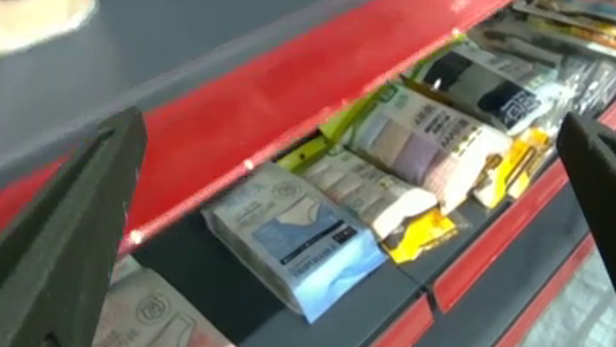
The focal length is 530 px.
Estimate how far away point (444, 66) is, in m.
0.76
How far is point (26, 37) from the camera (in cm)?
22.2
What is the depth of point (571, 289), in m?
1.16
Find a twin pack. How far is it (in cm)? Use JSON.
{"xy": [295, 238], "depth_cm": 61.1}
